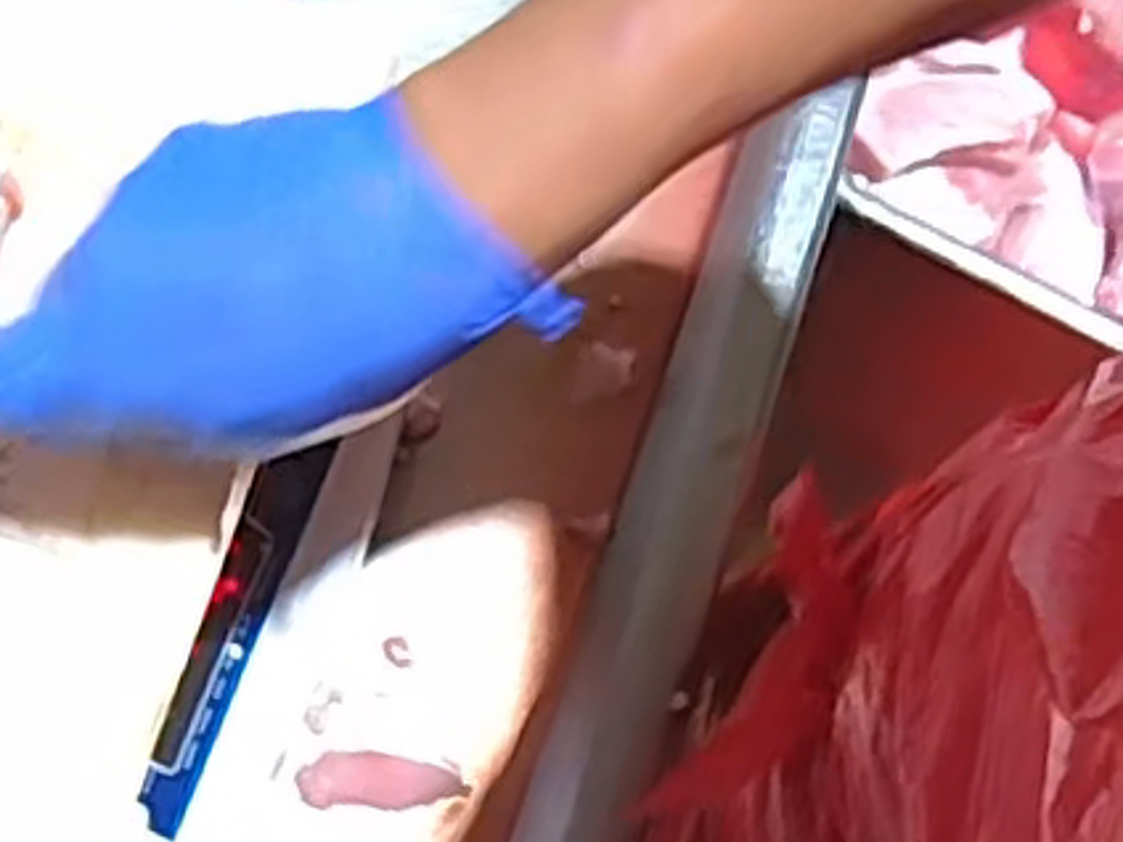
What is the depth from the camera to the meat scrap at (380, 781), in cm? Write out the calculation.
Opposite edges: (295, 778), (467, 785)
True size across the line of sight ~ 6.3 cm
Apparent size = sqrt((467 - 295)**2 + (785 - 778)**2) = 172 px
Focal length ~ 1520 px
Depth = focal length * true size / apparent size = 1520 * 6.3 / 172 = 55.7 cm
